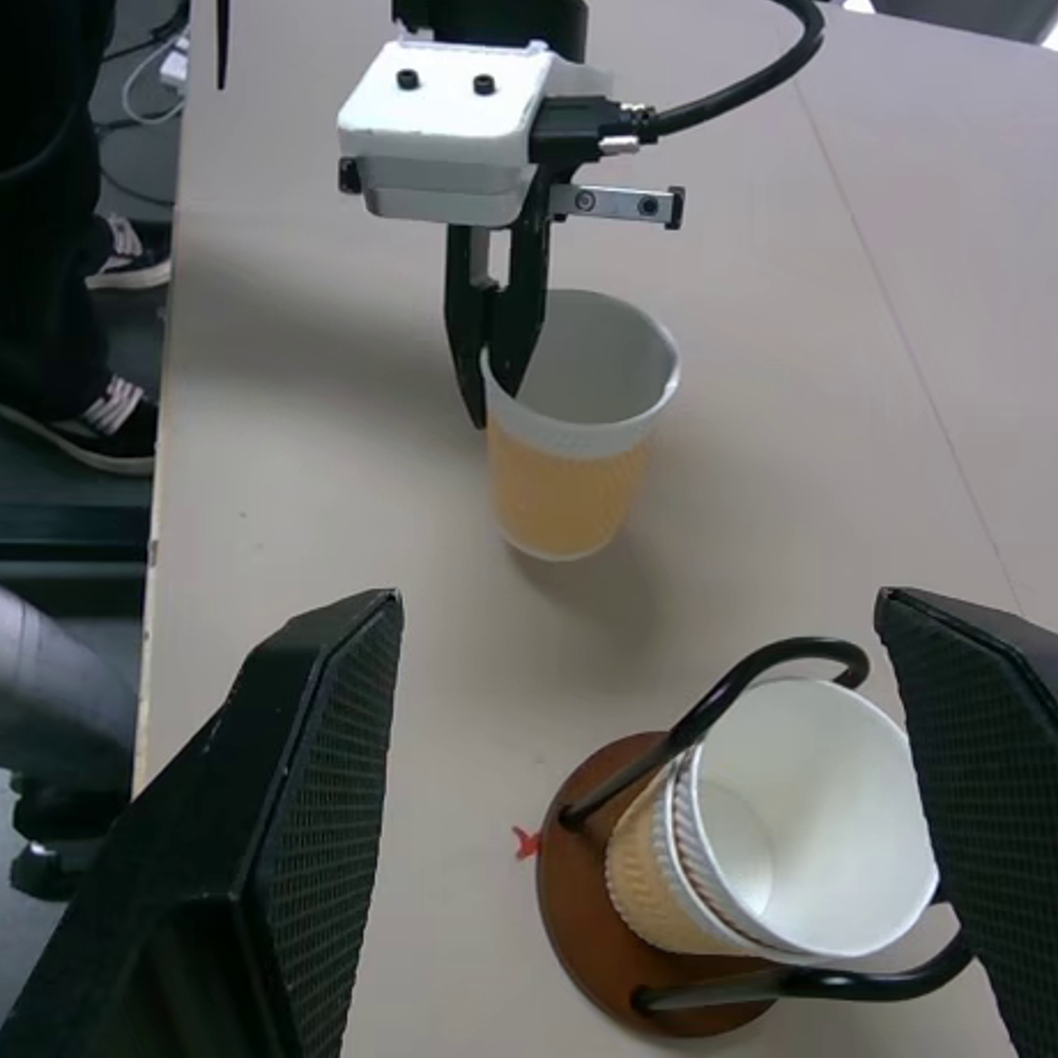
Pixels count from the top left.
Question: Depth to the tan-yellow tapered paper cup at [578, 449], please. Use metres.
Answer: 0.317 m

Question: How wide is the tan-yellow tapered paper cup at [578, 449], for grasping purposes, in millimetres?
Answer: 63 mm

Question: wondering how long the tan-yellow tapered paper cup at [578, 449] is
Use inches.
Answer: 4.2 in

